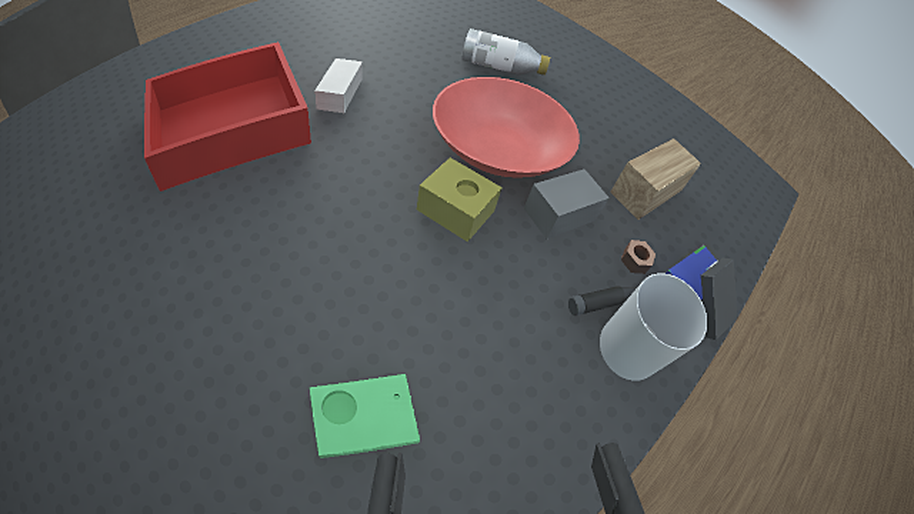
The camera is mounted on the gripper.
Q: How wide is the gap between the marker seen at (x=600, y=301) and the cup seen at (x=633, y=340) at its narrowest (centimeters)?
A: 1.0 centimeters
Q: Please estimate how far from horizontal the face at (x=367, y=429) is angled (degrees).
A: 0 degrees
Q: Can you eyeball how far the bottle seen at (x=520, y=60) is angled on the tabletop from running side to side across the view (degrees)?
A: 13 degrees
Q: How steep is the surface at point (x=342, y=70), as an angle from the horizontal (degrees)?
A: 0 degrees
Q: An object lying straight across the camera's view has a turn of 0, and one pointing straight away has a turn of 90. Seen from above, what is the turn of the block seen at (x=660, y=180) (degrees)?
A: 36 degrees
